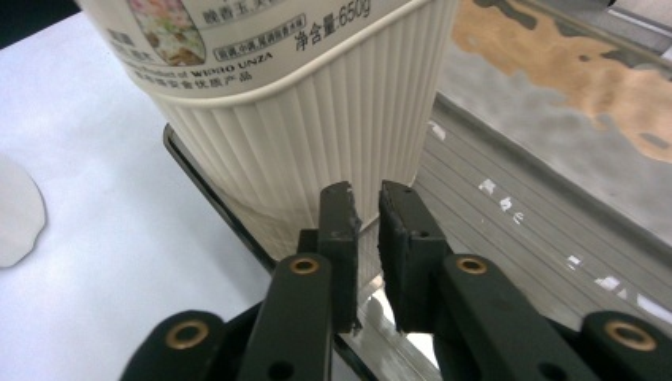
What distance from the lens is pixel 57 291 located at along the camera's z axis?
6.95 inches

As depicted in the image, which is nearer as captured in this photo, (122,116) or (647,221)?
(647,221)

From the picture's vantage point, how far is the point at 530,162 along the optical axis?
0.631ft

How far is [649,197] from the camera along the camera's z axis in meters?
0.159

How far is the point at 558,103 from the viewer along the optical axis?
0.166 meters

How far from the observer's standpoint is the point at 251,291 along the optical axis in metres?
0.170

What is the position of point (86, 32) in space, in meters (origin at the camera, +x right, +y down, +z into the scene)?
(-0.207, -0.131, 0.284)

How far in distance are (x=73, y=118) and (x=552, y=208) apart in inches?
12.03

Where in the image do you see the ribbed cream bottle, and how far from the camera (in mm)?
[317, 102], 86 mm

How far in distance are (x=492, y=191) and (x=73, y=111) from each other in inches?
11.00

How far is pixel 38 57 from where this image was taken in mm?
272

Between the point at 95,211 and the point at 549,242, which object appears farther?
the point at 95,211

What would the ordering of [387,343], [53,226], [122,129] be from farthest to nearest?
1. [122,129]
2. [53,226]
3. [387,343]

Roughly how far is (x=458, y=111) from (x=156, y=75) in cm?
18.7

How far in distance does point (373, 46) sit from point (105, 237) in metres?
0.183

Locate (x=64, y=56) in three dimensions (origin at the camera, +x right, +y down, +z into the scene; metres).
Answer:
(-0.214, -0.106, 0.270)

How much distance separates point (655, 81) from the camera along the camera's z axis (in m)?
0.130

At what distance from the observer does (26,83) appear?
25.7 cm
